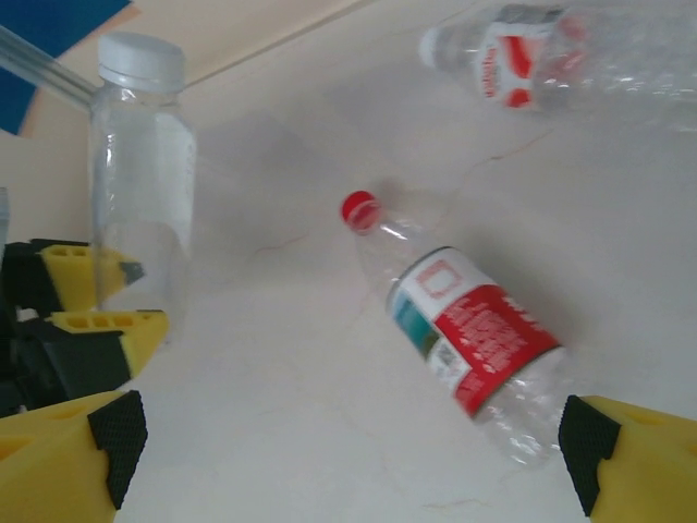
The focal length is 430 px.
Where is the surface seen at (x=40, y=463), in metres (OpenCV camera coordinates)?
(-0.047, 0.031, 0.065)

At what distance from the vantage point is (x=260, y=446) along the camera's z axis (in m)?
0.376

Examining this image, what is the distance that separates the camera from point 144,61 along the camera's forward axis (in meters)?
0.201

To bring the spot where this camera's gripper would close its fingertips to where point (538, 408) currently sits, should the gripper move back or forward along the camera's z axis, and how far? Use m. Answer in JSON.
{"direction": "forward", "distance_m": 0.123}

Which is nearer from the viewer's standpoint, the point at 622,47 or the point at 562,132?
the point at 622,47

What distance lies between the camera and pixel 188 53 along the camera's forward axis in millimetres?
650

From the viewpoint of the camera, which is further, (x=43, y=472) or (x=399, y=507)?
(x=399, y=507)

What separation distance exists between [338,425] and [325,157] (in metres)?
0.261

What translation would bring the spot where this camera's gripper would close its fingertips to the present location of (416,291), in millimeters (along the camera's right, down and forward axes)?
(42, -15, 174)

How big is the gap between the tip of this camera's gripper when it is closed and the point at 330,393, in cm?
26.9

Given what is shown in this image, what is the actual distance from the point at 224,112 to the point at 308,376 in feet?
1.320

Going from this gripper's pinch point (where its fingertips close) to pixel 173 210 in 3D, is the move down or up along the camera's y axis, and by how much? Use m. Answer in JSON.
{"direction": "up", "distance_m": 0.063}

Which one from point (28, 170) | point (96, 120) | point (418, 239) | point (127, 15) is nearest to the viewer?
point (96, 120)

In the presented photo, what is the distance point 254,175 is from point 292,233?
0.113 metres

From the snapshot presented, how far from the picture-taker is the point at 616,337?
25.1 cm

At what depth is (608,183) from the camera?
28.0cm

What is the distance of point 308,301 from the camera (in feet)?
1.299

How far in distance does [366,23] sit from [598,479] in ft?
1.644

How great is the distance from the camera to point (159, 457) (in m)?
0.446

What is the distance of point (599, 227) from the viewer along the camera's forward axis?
0.903 ft

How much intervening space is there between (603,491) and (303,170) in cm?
41.5

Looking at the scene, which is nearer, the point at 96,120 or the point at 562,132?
the point at 96,120

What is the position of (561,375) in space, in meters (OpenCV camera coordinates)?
(0.118, 0.062, 0.233)

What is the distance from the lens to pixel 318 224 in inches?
16.50

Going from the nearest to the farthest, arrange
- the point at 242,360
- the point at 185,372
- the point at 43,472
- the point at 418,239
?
1. the point at 43,472
2. the point at 418,239
3. the point at 242,360
4. the point at 185,372

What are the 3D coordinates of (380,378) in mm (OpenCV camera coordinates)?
(26, 90, 330)

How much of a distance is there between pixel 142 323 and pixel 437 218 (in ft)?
0.747
